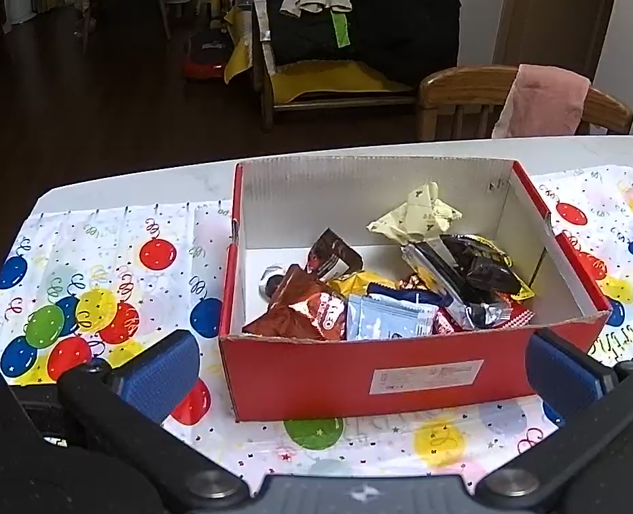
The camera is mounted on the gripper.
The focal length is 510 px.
Operator: I want to know how far pixel x=589, y=45 is from the camera. No need to be exact.
Robot: Looking through the camera, pixel x=589, y=45 is about 233 cm away.
Operator: What's the range from the camera to pixel x=188, y=79? No need to be exact.
Robot: Relative to the camera, pixel x=188, y=79 sits at a depth of 255 cm.
Operator: Pixel x=563, y=158 — depth? No need to be exact.
Robot: Pixel x=563, y=158 sits 69 cm from the camera.
